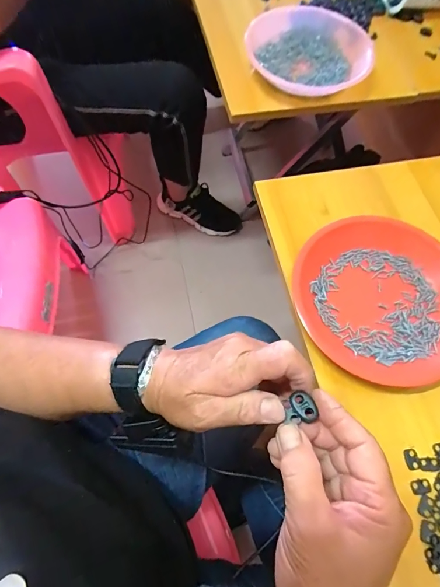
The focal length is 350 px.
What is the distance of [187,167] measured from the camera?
30.22 inches

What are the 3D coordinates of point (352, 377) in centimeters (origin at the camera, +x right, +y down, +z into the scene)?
(13.4, 8.6, 35.4)

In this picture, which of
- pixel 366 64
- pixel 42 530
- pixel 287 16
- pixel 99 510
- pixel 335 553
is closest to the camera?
pixel 335 553

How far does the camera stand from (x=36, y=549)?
0.609 ft

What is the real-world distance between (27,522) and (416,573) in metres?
0.312

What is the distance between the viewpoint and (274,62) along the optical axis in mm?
559

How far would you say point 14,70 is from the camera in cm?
54.4

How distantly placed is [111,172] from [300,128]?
60.9 cm

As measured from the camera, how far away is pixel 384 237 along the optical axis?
412 mm

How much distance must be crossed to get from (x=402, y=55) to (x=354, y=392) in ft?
1.813

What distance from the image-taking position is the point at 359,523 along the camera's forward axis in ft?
0.608

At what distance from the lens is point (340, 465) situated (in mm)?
221

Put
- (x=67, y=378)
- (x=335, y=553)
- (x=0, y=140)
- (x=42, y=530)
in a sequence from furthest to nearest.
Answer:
(x=0, y=140) → (x=67, y=378) → (x=42, y=530) → (x=335, y=553)

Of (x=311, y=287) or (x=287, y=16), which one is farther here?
(x=287, y=16)

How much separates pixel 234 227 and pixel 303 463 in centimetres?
85.9

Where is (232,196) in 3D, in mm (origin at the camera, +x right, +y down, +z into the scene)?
(41, -318, 1171)

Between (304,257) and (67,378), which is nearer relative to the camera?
(67,378)

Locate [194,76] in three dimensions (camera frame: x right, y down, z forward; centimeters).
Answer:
(-5.6, -47.4, 78.2)

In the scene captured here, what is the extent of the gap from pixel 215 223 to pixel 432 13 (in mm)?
607

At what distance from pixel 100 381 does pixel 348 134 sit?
2.588 ft

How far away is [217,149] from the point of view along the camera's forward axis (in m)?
1.126

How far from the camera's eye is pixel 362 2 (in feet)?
2.081

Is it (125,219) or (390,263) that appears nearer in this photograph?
(390,263)
